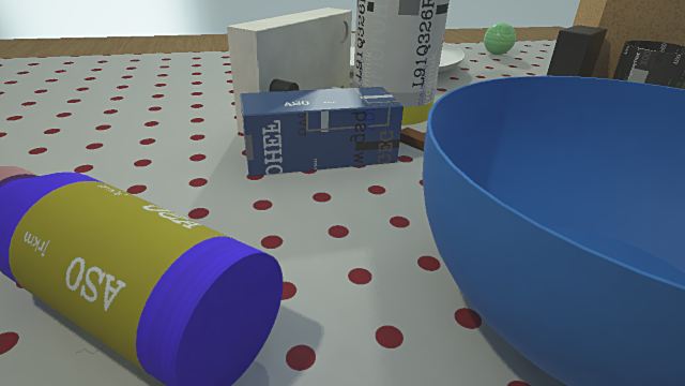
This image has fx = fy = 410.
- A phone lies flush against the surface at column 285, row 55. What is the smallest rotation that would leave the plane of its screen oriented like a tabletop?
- Approximately 90 deg.
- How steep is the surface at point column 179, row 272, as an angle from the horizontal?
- Approximately 20 deg.
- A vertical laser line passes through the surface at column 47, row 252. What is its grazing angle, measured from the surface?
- Approximately 40 deg.
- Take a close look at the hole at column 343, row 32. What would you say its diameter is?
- Approximately 2 cm.
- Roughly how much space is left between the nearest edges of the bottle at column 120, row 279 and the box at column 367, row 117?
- Approximately 8 cm.
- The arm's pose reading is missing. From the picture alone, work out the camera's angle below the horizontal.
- Approximately 31 deg.
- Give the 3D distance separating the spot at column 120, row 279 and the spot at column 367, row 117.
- Approximately 17 cm.
